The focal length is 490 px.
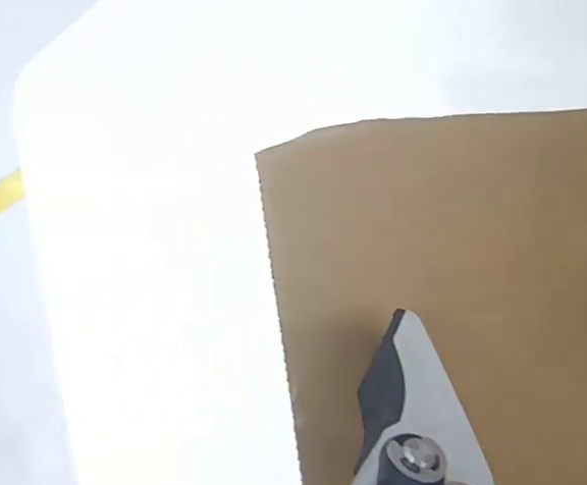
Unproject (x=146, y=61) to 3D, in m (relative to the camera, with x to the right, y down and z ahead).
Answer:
(-0.129, -0.165, 0.437)

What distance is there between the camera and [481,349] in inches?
5.69

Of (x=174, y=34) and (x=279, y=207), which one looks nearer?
(x=279, y=207)

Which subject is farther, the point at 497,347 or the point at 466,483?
the point at 497,347

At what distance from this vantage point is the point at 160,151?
42.4 cm

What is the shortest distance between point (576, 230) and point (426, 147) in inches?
1.97

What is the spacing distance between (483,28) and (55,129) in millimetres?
379

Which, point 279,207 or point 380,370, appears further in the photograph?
point 279,207

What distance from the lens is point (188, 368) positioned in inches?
15.87

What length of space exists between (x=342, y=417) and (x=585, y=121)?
119mm

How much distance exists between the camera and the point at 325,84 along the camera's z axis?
38.0 centimetres

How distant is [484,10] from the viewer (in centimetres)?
35.5

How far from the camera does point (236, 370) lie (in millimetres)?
386

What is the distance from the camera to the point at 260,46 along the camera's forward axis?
0.401m

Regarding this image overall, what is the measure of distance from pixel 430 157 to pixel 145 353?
13.36 inches

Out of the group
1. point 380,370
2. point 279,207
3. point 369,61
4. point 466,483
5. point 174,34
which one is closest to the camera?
point 466,483

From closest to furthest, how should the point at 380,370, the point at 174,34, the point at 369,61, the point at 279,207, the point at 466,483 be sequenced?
the point at 466,483 < the point at 380,370 < the point at 279,207 < the point at 369,61 < the point at 174,34

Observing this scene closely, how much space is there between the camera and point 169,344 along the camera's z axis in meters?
0.411

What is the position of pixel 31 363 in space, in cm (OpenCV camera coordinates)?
(-77.1, 36.0, 130.8)

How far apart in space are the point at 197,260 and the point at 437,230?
28.4 cm

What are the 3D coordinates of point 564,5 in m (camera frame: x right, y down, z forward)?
(0.154, -0.137, 0.341)

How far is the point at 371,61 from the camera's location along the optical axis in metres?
0.372

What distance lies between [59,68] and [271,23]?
0.236 meters
